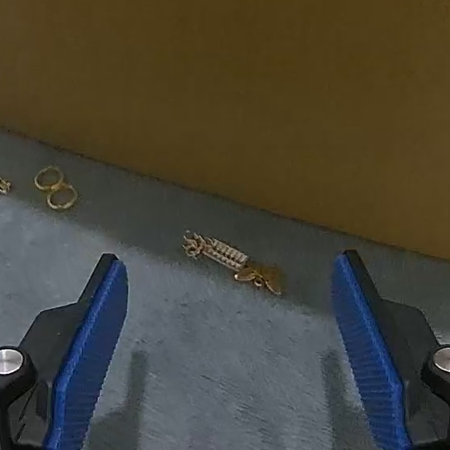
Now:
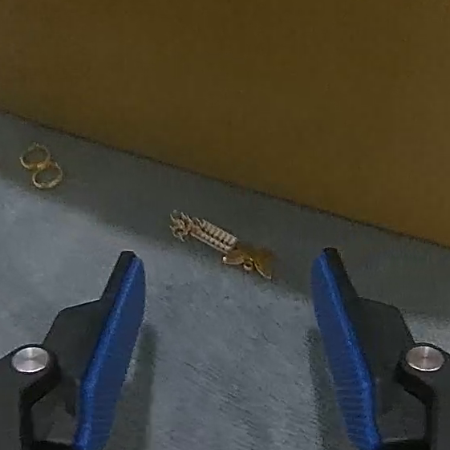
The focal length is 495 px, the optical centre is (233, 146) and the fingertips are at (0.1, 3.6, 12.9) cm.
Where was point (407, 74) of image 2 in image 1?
[406, 102]
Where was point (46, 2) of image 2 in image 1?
[61, 32]
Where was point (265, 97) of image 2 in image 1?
[274, 124]
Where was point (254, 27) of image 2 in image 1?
[262, 59]
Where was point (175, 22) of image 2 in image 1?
[187, 54]
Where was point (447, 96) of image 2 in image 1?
[444, 122]
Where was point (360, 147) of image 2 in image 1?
[364, 169]
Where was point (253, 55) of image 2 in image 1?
[262, 85]
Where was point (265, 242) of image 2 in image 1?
[274, 260]
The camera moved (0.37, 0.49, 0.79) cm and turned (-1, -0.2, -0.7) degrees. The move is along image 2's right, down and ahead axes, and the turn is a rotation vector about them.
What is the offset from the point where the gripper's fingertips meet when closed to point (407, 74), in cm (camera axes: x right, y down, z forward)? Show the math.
Same point in image 1: (406, 102)
Lens distortion: too large to triangulate
Estimated depth ≈ 11.3 cm
Right of the camera ≈ 4.2 cm
Down from the camera ≈ -1.7 cm
From the fingertips = (right, down, depth) - fingertips = (4.2, -1.7, 11.3) - (0.1, 3.6, 12.9) = (4.1, -5.3, -1.6) cm
Would the fingertips close on that exact spot? no
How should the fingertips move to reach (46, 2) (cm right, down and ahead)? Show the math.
Same point in image 1: (61, 32)
Lens distortion: too large to triangulate
Estimated depth ≈ 14.1 cm
Right of the camera ≈ -5.8 cm
Down from the camera ≈ -4.4 cm
From the fingertips = (right, down, depth) - fingertips = (-5.8, -4.4, 14.1) - (0.1, 3.6, 12.9) = (-5.9, -8.0, 1.2) cm
Would the fingertips close on that exact spot? no
